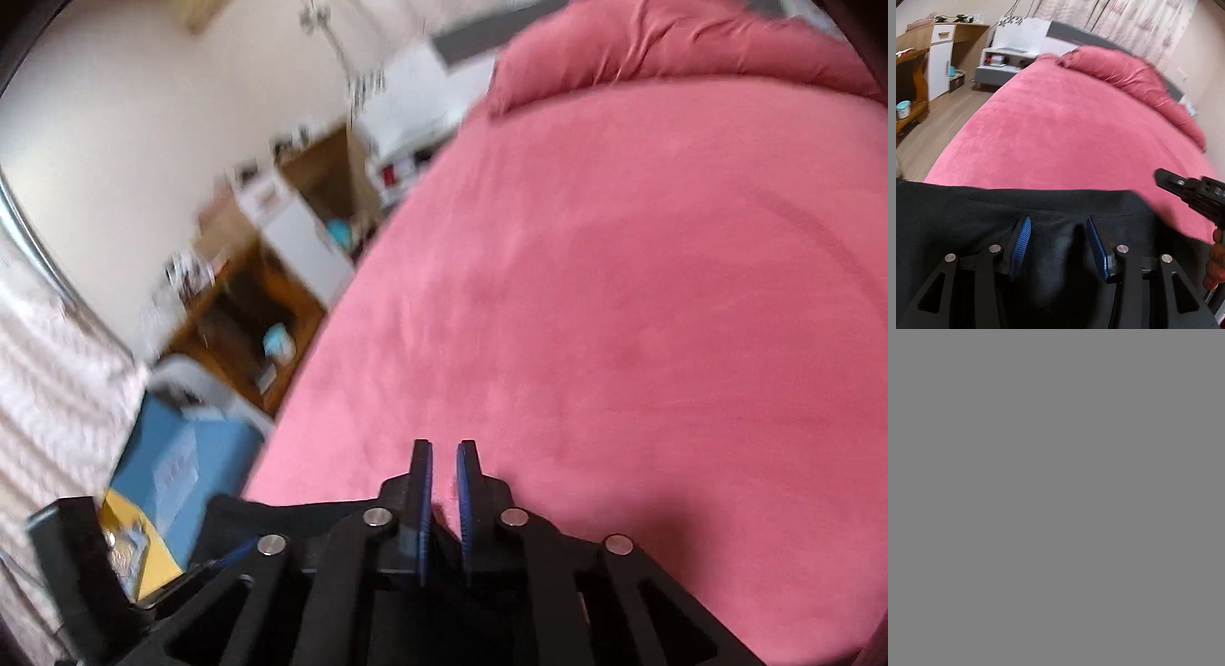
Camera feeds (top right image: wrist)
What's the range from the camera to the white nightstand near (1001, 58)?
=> 1.240 meters
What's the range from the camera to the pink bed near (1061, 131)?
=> 0.262 meters
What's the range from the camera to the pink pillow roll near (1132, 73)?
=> 0.920 meters
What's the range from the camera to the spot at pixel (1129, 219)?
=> 0.133 meters
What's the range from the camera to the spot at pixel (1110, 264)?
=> 0.060 meters
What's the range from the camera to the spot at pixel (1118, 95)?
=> 0.725 meters
